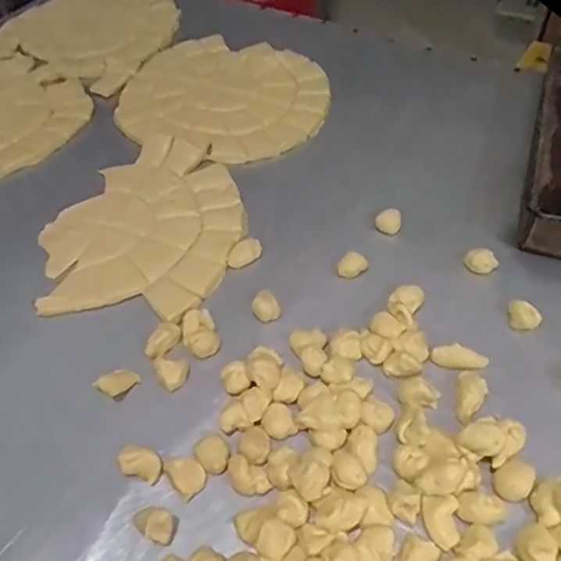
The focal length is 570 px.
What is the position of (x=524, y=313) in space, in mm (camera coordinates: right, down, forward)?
(246, 34, 575)

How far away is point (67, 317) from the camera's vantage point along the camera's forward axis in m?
0.61

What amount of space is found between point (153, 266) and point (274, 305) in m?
0.15

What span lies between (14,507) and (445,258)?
497mm

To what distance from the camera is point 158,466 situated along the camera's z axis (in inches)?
19.07

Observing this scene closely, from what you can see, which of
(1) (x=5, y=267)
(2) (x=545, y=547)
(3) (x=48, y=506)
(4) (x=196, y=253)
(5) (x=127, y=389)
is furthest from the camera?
(1) (x=5, y=267)

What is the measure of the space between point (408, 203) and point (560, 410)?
0.963 ft

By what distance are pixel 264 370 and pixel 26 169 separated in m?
0.50

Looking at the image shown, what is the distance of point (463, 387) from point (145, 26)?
2.797 feet

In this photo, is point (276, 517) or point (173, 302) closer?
point (276, 517)

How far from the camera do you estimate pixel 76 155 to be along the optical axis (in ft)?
2.60

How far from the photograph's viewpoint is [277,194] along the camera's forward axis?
72.1 cm

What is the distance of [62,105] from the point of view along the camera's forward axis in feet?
2.96

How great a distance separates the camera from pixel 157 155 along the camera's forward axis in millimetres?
769

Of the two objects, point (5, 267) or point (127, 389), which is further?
point (5, 267)

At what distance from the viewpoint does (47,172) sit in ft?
2.54

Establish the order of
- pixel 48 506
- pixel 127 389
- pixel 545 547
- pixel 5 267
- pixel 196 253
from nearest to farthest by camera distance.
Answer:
1. pixel 545 547
2. pixel 48 506
3. pixel 127 389
4. pixel 196 253
5. pixel 5 267

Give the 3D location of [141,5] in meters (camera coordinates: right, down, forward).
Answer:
(-0.259, -0.509, 1.058)

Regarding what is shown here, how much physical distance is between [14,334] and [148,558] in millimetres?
283

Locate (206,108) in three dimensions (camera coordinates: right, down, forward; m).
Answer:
(-0.109, -0.252, 0.838)

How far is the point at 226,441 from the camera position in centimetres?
49.8

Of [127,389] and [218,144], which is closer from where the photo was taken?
[127,389]

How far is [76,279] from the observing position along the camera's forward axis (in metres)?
0.63
